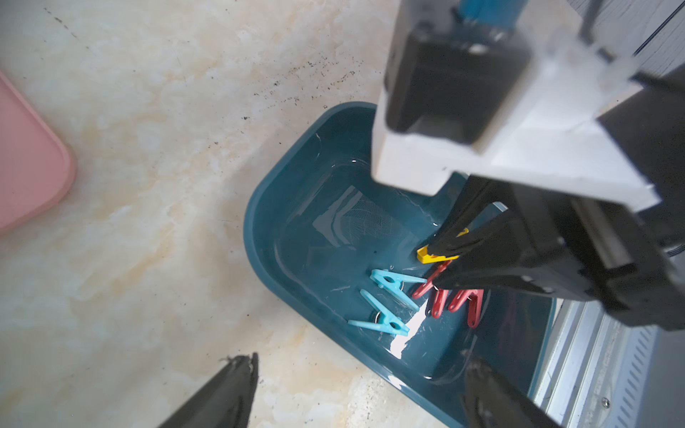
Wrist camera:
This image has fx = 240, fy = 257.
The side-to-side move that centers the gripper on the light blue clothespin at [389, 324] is 3.5 cm right.
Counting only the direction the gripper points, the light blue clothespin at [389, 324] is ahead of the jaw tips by 8.7 cm.
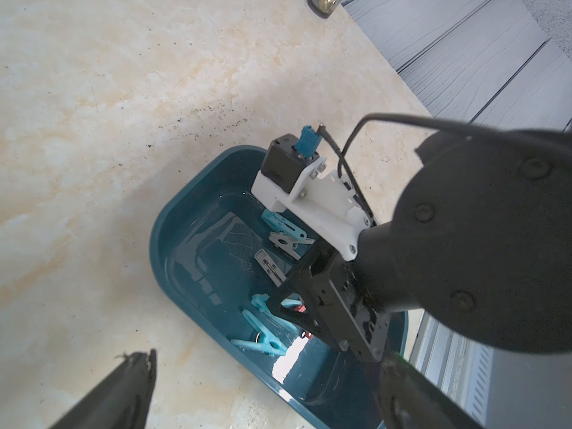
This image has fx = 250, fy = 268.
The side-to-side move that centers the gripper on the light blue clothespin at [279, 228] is 2.8 cm right.
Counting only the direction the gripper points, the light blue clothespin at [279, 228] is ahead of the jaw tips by 18.6 cm.
